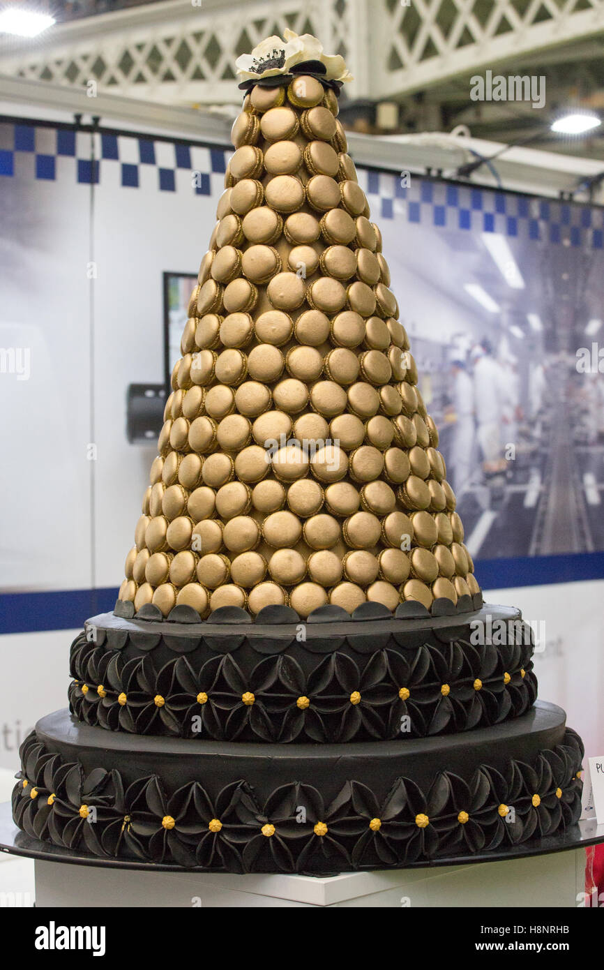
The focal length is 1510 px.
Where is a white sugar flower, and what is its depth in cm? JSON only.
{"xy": [289, 57], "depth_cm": 181.5}
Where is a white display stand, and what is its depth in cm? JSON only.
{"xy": [322, 892], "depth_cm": 155.8}
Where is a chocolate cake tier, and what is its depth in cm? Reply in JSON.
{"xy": [297, 795], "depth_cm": 159.4}
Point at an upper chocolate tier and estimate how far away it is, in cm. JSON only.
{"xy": [303, 674], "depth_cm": 165.4}
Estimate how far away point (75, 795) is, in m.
1.676
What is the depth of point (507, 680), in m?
1.785
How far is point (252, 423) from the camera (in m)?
1.750
